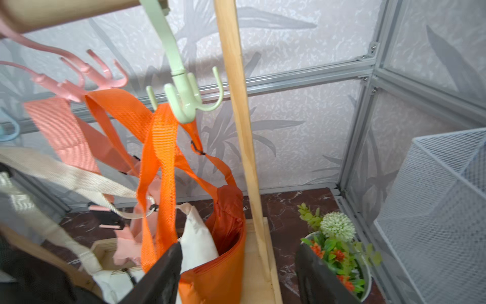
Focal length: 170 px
Aligning the claw with the orange bag at [210, 284] in the gripper frame takes 4cm to the left and 20cm down.
Compared with the jaws, the cream strap at [34, 164] is off to the left.
Relative to the jaws, the side-to-side position of the potted plant at [331, 241] is 17cm to the right.
Only counting the approach direction, the potted plant at [331, 241] is forward of the fingertip plane by 15cm.
Looking down the gripper's axis, the fingertips are behind the cream strap at [34, 164] by 13cm.
